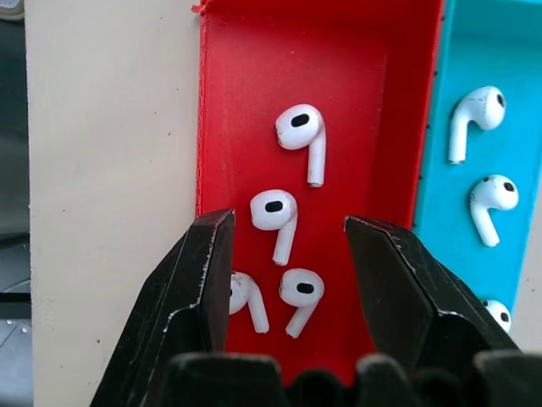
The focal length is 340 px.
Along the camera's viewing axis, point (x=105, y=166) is 13 cm out.
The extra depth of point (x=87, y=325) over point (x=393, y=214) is 2 cm.
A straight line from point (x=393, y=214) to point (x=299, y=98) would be 5 cm long.
